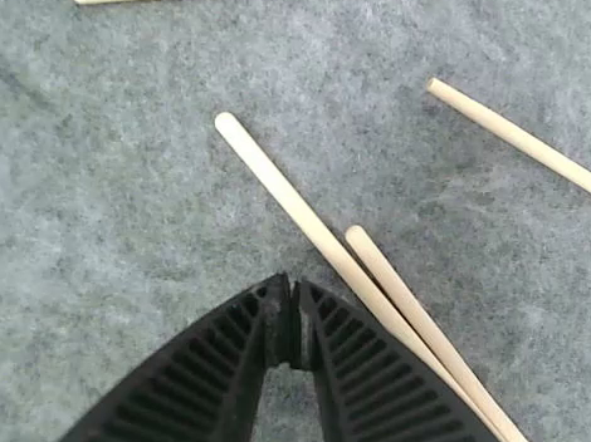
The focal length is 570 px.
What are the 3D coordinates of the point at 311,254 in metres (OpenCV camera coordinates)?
(0.004, 0.009, 0.155)

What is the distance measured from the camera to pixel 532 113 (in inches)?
7.18

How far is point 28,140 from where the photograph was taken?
0.457ft

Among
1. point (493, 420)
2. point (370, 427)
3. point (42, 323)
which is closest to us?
point (370, 427)

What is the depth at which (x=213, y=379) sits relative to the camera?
10.3 cm

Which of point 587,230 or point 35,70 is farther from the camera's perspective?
point 587,230

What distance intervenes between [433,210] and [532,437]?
7.4 cm

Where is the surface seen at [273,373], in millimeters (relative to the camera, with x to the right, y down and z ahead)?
(-5, 39, 147)

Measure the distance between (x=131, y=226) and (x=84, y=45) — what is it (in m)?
0.047

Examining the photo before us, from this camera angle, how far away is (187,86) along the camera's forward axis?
15.3cm

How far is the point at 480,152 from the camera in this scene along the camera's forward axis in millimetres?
175

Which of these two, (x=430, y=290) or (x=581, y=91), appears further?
(x=581, y=91)

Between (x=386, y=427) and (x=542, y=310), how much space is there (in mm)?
106

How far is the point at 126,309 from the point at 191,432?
0.057 metres

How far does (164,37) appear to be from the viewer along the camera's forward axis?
15.2 cm

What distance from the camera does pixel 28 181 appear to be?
0.138 meters

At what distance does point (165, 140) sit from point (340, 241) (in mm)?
54

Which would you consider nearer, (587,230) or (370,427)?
(370,427)

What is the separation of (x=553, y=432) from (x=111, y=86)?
16.0cm

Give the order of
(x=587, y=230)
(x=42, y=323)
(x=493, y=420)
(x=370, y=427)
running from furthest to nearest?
(x=587, y=230), (x=493, y=420), (x=42, y=323), (x=370, y=427)

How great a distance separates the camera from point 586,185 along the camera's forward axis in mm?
181

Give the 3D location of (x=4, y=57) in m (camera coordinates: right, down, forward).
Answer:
(-0.070, -0.040, 0.141)

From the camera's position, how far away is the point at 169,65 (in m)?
0.152
